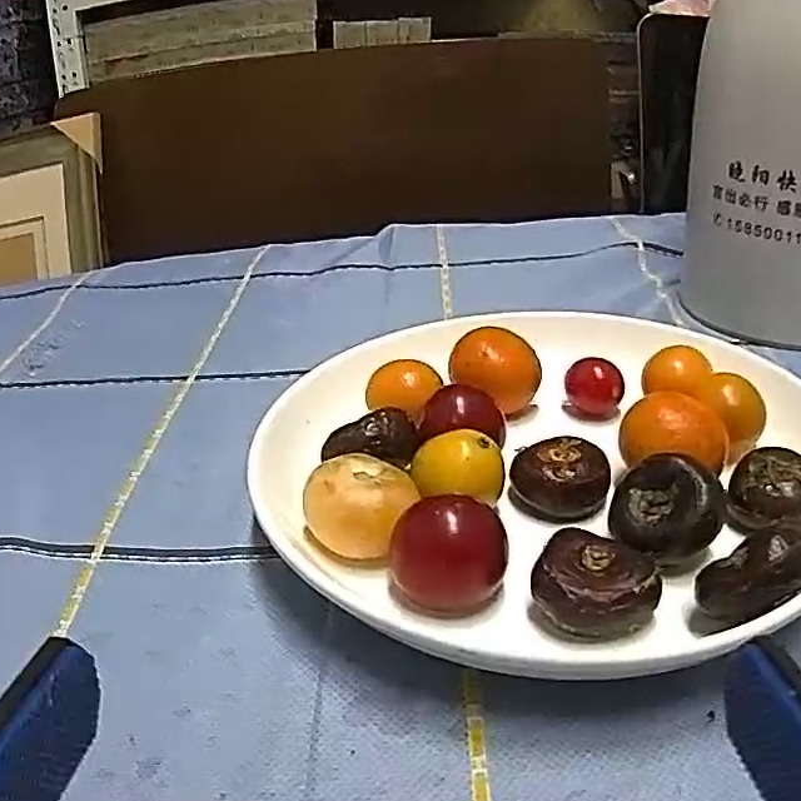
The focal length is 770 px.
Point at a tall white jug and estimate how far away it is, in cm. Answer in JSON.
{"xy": [792, 119], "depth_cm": 38.2}
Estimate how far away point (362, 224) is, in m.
1.19
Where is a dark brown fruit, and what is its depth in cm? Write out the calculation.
Position in the image: (597, 588)
Endpoints: (535, 563), (650, 617)
Apparent size = sqrt((650 - 535)**2 + (617 - 563)**2) = 127 px
Real size ~ 4.2 cm
Depth = focal length * real size / apparent size = 770 * 4.2 / 127 = 25.5 cm
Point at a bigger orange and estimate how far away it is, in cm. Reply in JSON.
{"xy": [667, 424], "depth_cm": 29.2}
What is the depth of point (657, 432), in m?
0.29
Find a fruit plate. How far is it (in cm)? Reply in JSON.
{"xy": [493, 650], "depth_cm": 20.8}
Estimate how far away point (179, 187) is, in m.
1.14
